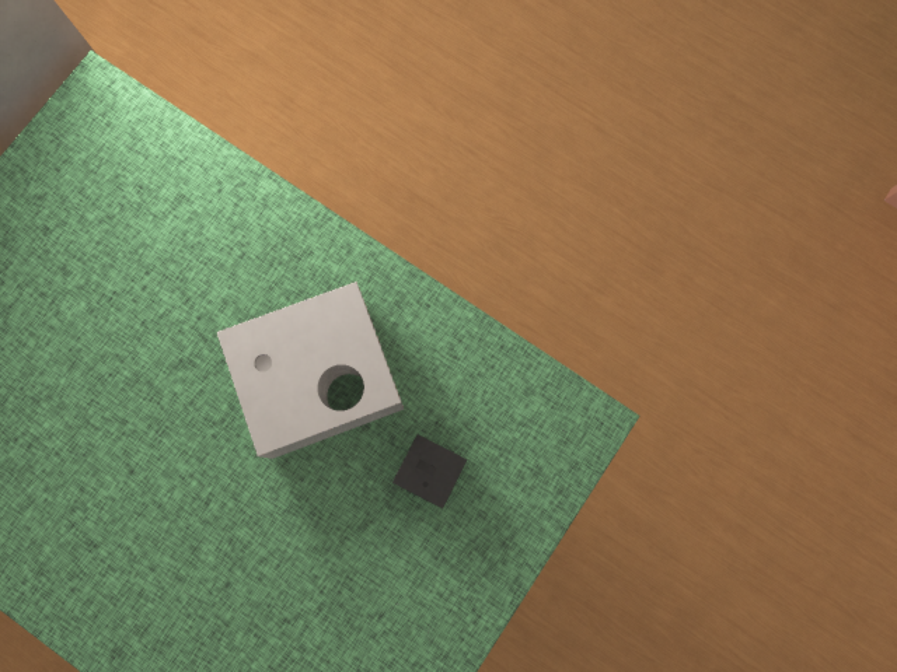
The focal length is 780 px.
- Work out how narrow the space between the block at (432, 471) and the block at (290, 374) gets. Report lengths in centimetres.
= 3.6
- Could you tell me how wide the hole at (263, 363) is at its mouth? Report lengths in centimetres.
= 1.9
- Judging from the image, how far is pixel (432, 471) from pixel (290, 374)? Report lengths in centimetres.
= 18.6
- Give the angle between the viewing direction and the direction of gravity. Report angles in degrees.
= 11
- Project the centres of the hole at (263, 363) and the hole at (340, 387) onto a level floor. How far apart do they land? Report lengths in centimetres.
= 8.9
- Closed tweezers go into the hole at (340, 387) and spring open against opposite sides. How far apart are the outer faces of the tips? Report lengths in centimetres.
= 5.0
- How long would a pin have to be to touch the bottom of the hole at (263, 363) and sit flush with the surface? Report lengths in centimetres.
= 0.6
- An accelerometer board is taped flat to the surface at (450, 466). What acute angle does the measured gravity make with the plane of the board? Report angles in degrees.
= 90
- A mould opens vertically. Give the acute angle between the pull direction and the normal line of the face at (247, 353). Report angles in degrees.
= 1
